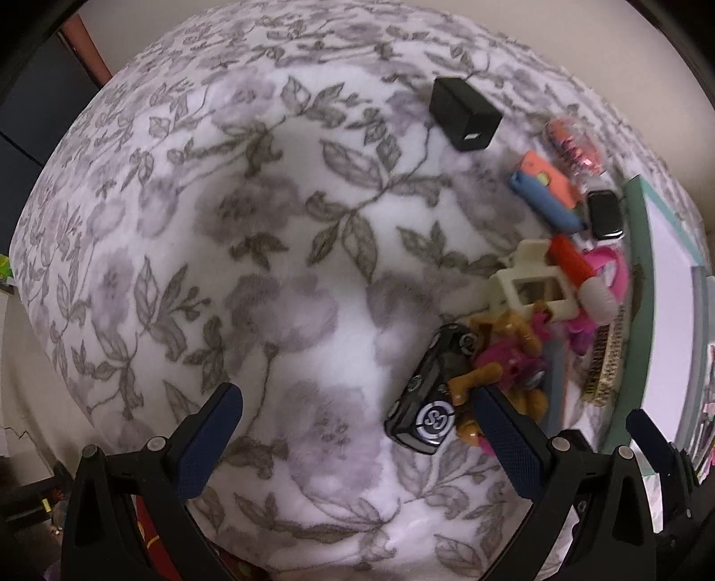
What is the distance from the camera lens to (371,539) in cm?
12.9

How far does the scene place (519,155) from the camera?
173 mm

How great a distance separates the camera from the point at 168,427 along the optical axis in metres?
0.140

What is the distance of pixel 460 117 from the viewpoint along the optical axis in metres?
0.144

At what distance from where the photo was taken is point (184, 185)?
16.6cm

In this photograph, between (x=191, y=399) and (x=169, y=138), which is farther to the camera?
(x=169, y=138)

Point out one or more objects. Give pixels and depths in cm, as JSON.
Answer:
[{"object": "brown toy", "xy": [501, 353], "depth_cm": 11.2}, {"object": "black toy car", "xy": [431, 389], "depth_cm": 12.3}]

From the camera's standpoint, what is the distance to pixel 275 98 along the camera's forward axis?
17.9 centimetres

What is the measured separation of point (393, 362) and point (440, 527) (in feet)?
0.394

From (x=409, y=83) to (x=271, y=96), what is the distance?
0.401 ft

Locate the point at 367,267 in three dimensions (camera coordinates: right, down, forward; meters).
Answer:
(0.006, -0.023, 0.157)

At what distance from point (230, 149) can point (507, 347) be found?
0.740 ft

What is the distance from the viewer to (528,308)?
0.120 metres

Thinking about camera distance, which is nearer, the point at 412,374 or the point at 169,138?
the point at 412,374

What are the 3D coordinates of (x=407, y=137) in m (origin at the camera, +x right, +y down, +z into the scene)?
(0.038, -0.125, 0.173)

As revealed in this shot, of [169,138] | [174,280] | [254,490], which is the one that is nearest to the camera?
[254,490]

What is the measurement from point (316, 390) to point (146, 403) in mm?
127

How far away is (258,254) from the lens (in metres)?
0.158
